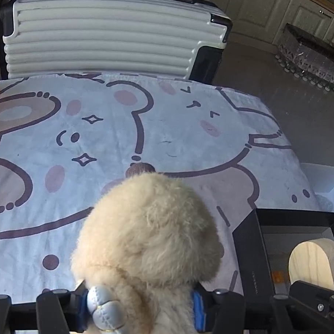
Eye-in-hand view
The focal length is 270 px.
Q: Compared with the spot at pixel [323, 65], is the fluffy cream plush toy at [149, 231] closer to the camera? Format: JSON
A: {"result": true}
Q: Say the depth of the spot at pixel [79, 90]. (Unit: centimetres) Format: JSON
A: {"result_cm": 52.8}
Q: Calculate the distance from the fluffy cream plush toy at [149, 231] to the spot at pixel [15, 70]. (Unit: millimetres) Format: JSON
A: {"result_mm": 578}
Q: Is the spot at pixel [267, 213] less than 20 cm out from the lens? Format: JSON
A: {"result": false}
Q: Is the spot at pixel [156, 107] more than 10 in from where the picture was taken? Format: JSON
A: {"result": true}
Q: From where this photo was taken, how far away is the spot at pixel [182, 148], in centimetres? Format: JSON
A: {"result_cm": 47.8}
